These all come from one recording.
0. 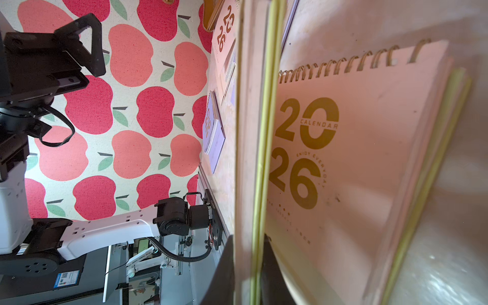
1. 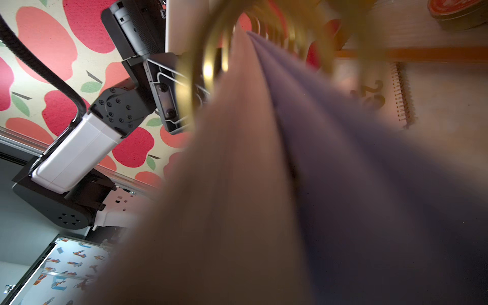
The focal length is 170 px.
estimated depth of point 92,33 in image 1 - 47.3 cm
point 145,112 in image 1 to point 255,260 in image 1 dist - 23.3 cm
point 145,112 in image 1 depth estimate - 22.2 cm
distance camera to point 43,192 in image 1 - 27.5 cm
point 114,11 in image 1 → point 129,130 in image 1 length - 12.9 cm
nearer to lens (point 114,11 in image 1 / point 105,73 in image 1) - point 114,11 in image 1
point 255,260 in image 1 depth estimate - 4.5 cm
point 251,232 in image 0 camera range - 6.5 cm
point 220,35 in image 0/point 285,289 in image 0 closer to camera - point 285,289 in image 0
